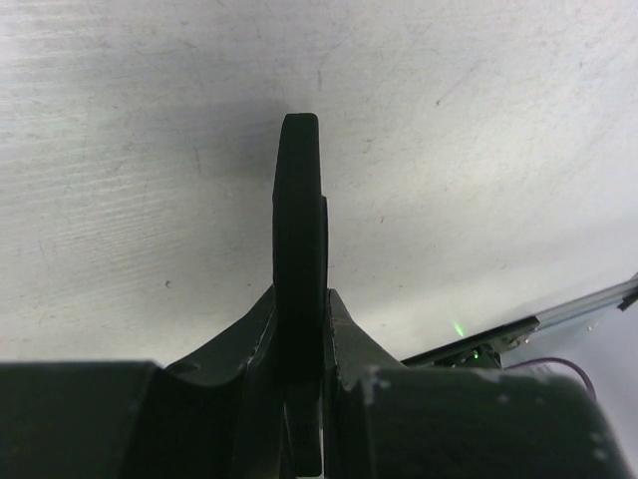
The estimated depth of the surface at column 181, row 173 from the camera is 146 millimeters.
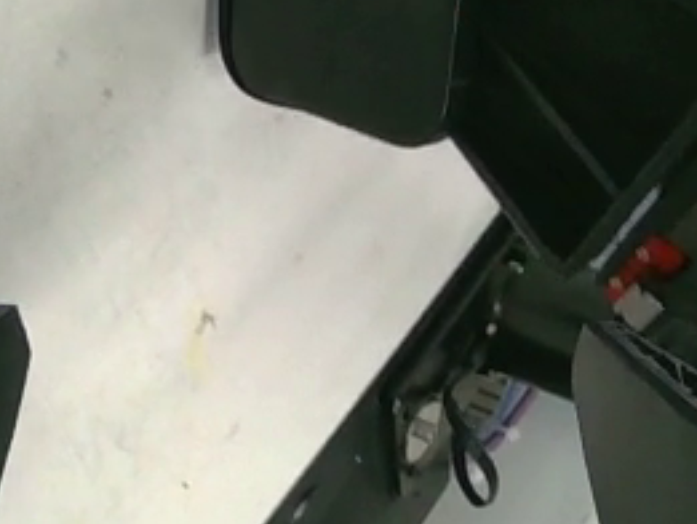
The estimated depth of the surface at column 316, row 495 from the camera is 403 millimeters.
